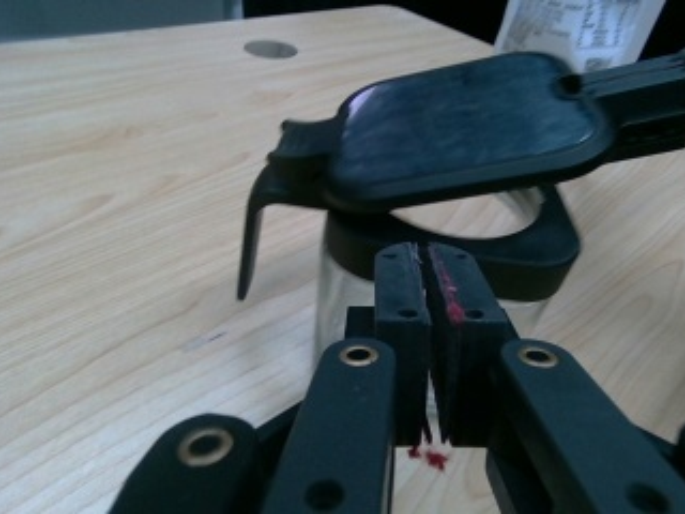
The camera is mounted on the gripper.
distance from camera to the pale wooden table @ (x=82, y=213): 242 millimeters
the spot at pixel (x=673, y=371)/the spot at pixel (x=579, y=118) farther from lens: the spot at pixel (x=673, y=371)
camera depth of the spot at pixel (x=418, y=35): 528 millimeters
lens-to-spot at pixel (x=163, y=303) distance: 204 millimeters
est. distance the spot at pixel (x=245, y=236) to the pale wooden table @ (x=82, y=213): 129 millimeters
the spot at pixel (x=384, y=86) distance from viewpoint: 143 millimeters
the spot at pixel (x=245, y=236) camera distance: 158 millimeters
